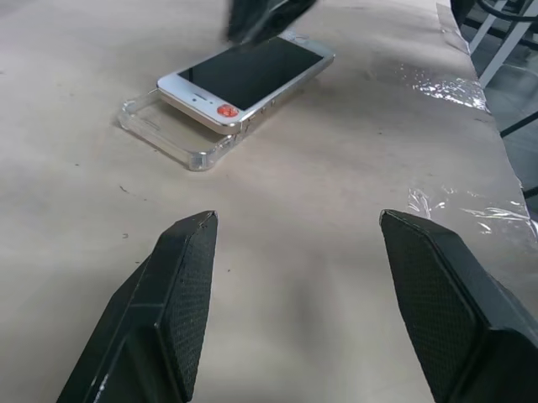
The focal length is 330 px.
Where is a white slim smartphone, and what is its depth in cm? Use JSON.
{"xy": [234, 88], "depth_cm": 18.8}
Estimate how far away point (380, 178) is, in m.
0.176
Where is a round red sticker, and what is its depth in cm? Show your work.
Pixel: (227, 111)
Opposite edges: (217, 110), (238, 110)
Span in the image = 238 − 217 = 21 px
Actual span ≈ 1.1 cm
Depth = focal length × actual span ÷ span in the image = 330 × 1.1 ÷ 21 = 17.3 cm
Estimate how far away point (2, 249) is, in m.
0.118
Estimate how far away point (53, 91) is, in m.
0.182
